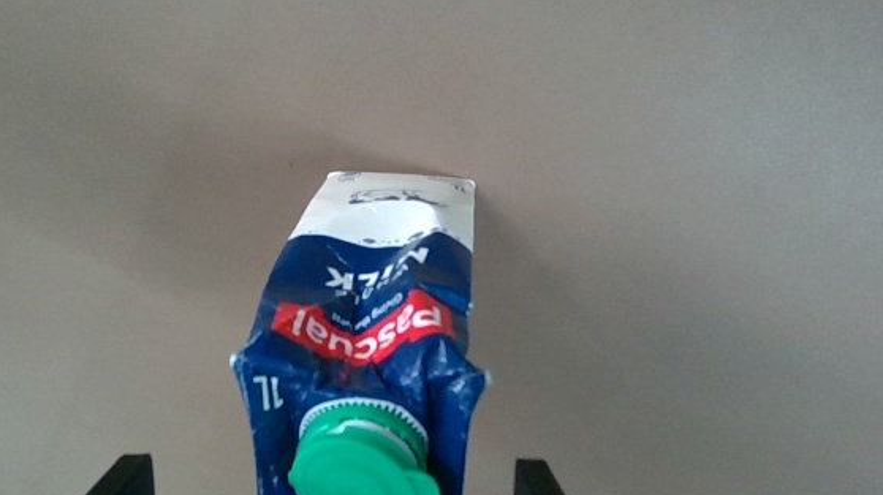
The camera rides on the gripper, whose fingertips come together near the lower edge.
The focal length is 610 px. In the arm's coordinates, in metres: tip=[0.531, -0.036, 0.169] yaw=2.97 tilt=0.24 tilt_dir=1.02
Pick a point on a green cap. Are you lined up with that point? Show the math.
Green cap: pixel (356, 476)
Going straight down, the gripper lands at: (340, 473)
Error right in the picture: about 0.008 m
Error up in the picture: about 0.021 m
Picture right, in the arm's axes = (cos(yaw), sin(yaw)) = (cos(2.97), sin(2.97)) = (-0.985, 0.171)
Picture up, in the arm's axes = (-sin(yaw), cos(yaw)) = (-0.171, -0.985)
Move = error right * picture right + error up * picture up = 0.008 * (-0.985, 0.171) + 0.021 * (-0.171, -0.985) = (-0.011, -0.019) m
New position = tip + move = (0.531, -0.036) + (-0.011, -0.019) = (0.520, -0.055) m
Distance to move = sqrt((-0.011)^2 + (-0.019)^2) = 0.022 m
Lined up (within 0.02 m)? 0.022 >= 0.02, so no
